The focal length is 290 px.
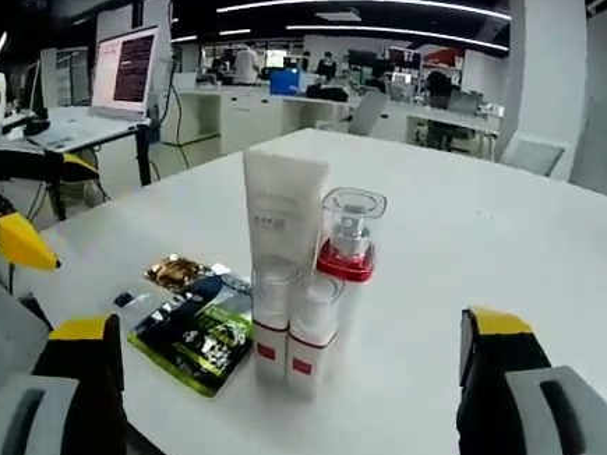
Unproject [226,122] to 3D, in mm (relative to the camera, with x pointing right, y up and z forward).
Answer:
(-823, 1116, 2941)

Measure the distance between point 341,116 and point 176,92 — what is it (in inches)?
79.73

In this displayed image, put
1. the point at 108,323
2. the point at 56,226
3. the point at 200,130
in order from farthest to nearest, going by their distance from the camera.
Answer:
the point at 200,130 → the point at 56,226 → the point at 108,323

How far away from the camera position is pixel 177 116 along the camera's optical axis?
10.544 feet

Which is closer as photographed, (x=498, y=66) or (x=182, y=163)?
(x=182, y=163)

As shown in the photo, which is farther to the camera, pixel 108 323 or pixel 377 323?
pixel 377 323

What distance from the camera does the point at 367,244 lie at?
0.616 ft

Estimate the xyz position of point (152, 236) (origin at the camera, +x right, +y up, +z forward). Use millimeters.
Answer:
(-237, -20, 425)

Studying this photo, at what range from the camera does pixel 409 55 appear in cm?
419.6

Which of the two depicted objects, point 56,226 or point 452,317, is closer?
point 452,317

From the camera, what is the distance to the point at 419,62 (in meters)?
4.147

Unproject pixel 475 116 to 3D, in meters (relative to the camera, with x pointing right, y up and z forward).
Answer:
(2.205, 1.321, 3.098)

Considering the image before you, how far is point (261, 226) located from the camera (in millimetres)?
202

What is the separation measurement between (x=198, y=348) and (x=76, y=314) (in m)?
0.161

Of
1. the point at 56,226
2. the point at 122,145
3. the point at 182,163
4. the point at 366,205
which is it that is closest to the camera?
the point at 366,205

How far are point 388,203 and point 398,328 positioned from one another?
0.343 meters

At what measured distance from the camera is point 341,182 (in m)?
0.685

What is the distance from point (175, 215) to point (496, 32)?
582.2 centimetres

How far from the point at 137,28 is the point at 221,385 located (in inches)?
31.13

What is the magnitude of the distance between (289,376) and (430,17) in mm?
5664

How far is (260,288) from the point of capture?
18.8 centimetres

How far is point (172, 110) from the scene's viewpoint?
10.501 ft

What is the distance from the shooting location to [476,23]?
3.593m
